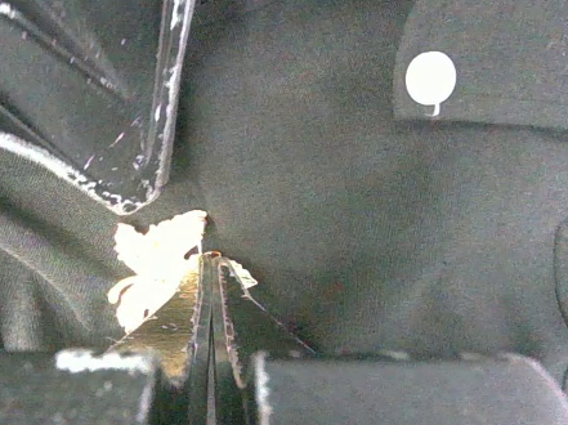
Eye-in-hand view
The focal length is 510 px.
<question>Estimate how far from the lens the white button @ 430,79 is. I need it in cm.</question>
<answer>approximately 11.3 centimeters</answer>
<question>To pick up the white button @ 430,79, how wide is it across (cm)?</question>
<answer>approximately 1.2 centimeters</answer>
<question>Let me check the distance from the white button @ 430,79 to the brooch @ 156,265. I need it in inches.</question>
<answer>approximately 3.6 inches</answer>
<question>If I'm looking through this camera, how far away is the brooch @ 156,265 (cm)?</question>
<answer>approximately 15.3 centimeters</answer>
